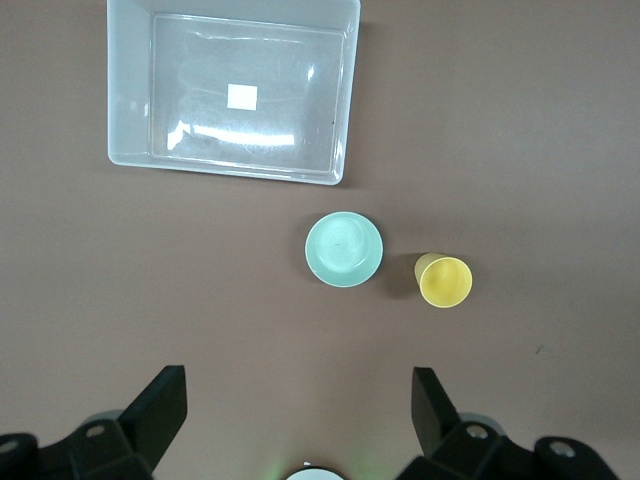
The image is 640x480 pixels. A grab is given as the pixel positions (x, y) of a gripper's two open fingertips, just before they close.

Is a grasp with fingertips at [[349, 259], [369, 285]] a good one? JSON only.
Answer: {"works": true}

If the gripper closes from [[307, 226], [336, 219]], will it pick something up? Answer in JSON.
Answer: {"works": false, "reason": "finger_hits_object"}

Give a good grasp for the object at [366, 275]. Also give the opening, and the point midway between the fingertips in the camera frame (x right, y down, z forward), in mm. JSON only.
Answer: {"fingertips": [[338, 258], [340, 294]], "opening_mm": 61, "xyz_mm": [27, 54, 639]}

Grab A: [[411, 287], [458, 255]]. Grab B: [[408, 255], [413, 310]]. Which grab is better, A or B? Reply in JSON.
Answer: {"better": "A", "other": "slips"}

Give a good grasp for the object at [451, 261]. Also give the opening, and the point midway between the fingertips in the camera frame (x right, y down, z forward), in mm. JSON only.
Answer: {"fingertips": [[416, 293], [457, 253]], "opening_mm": 90, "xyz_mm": [182, 47, 620]}

